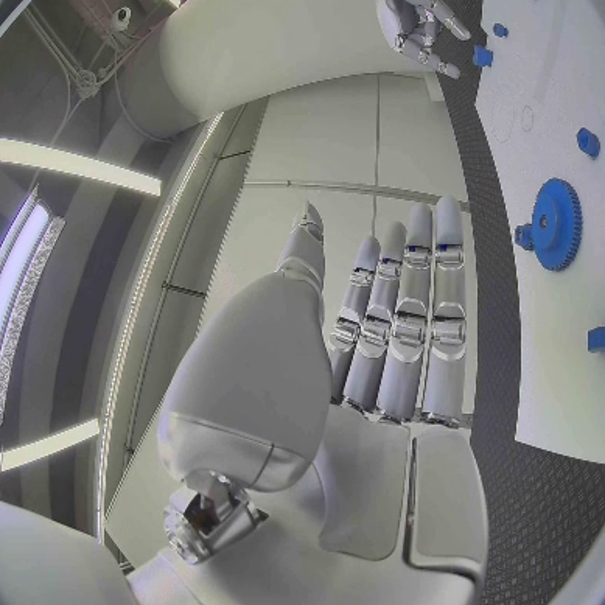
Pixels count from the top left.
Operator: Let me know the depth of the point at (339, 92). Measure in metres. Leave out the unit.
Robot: 1.25
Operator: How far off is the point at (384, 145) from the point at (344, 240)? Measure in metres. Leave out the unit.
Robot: 0.58
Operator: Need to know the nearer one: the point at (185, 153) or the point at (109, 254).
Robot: point at (109, 254)
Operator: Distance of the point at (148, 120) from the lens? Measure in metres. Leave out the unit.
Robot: 1.32
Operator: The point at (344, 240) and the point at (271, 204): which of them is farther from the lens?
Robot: point at (271, 204)
